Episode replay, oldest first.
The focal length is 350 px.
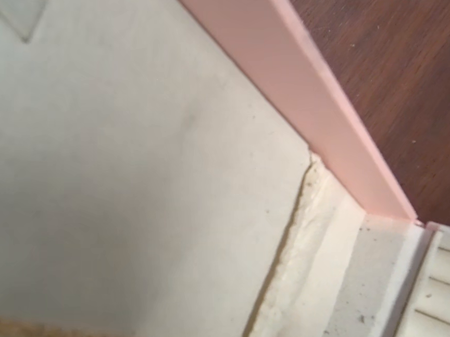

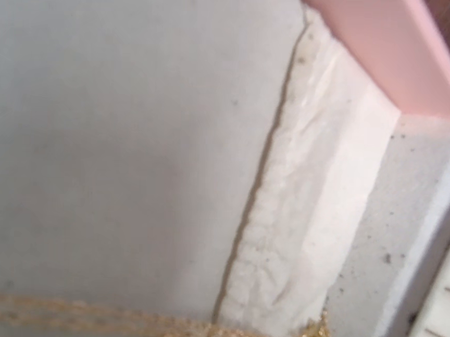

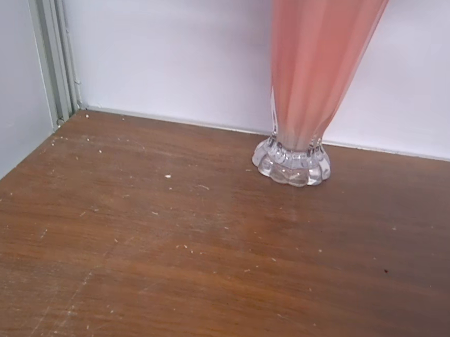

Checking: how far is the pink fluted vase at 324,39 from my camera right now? About 0.359 m from the camera.
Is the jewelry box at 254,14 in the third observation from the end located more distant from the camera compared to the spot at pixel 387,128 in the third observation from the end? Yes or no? No.
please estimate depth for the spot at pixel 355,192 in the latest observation 0.424 m from the camera.
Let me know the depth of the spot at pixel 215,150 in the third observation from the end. 0.088 m.
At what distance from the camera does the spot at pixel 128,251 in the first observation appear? Estimated at 0.073 m.
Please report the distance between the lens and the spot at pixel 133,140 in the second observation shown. Roughly 0.069 m from the viewpoint.
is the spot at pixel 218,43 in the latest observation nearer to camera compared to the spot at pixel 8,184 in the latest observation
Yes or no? No.
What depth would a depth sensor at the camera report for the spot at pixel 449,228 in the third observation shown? Roughly 0.382 m from the viewpoint.
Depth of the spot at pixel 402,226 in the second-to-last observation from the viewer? The spot at pixel 402,226 in the second-to-last observation sits about 0.120 m away.
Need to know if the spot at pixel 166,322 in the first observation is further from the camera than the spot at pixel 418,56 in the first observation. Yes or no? No.
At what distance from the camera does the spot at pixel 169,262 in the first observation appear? 0.082 m.
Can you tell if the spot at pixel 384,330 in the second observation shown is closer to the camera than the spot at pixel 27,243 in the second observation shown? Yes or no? No.
